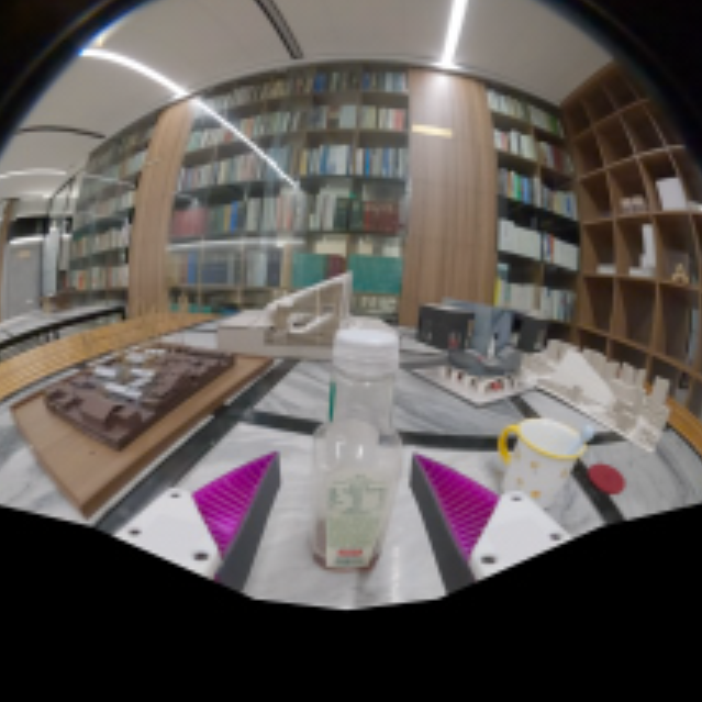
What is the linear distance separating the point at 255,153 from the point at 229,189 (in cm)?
41.9

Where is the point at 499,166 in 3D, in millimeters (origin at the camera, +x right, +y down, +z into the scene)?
(1452, -1787, 2080)

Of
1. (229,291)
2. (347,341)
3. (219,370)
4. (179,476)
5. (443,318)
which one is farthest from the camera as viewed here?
(229,291)

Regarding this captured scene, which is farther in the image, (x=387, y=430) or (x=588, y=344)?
(x=588, y=344)

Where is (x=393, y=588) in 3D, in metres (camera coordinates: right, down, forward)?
(0.038, 0.204, 0.180)

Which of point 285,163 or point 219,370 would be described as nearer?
point 219,370

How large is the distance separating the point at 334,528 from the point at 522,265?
9.722 ft

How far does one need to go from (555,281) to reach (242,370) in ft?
10.170

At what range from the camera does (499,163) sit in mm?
2021

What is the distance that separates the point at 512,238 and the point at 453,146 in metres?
0.932

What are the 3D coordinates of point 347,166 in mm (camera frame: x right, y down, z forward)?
(-21, -1513, 2018)

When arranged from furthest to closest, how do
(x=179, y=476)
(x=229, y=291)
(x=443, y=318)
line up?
(x=229, y=291) > (x=443, y=318) > (x=179, y=476)

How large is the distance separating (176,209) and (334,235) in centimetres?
170.3

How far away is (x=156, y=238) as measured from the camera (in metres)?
2.340

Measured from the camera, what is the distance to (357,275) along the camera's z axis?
7.379 ft

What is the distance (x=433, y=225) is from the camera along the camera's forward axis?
204.8cm

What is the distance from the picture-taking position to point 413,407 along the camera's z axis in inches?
22.10

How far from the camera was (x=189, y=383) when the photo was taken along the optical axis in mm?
475

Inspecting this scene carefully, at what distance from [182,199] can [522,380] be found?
308.2 centimetres

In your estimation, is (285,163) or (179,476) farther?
(285,163)

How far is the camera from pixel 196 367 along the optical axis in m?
0.542

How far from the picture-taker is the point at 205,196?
219.3 centimetres

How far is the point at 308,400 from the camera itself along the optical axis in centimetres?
56.2
